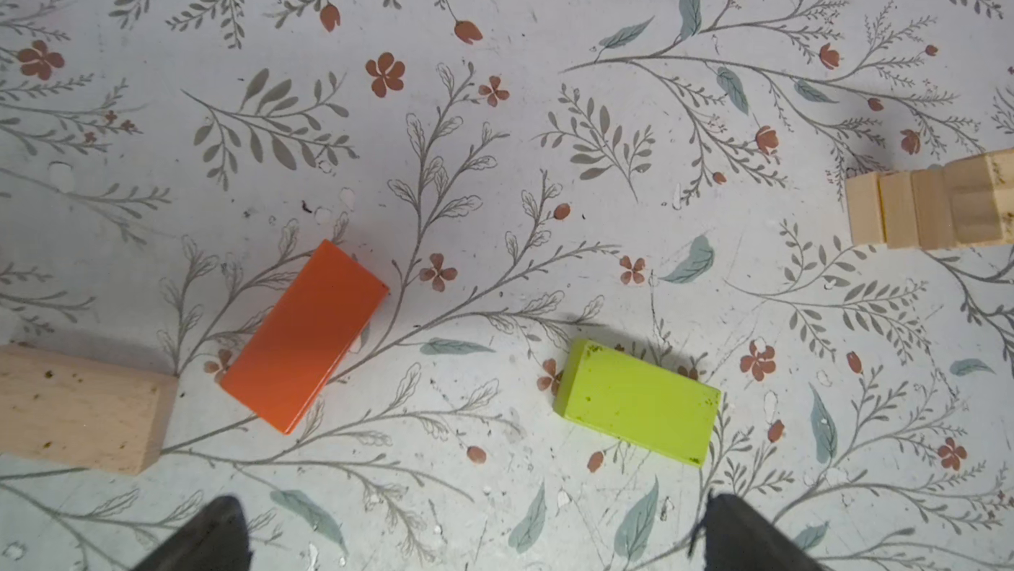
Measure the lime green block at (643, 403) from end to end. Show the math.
Physical size ≈ 6.3 cm
Edge pixels: (564, 374), (712, 429)
Size in pixels = √((712 - 564)² + (429 - 374)²) = 158 px
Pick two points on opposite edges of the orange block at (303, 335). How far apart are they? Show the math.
Physical size ≈ 2.9 cm
Edge pixels: (270, 311), (339, 361)
Size in pixels = √((339 - 270)² + (361 - 311)²) = 85 px
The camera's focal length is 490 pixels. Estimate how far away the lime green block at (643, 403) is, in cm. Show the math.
Distance from the camera = focal length × physical size / size in pixels = 490 × 6.3 / 158 = 19.5 cm
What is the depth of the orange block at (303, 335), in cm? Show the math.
Distance from the camera = focal length × physical size / size in pixels = 490 × 2.9 / 85 = 16.7 cm
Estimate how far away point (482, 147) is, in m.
0.205
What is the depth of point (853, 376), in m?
0.221
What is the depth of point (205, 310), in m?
0.185
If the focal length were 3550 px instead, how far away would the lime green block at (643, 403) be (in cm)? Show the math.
Distance from the camera = focal length × physical size / size in pixels = 3550 × 6.3 / 158 = 141.6 cm
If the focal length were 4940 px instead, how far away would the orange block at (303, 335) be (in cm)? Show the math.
Distance from the camera = focal length × physical size / size in pixels = 4940 × 2.9 / 85 = 168.5 cm
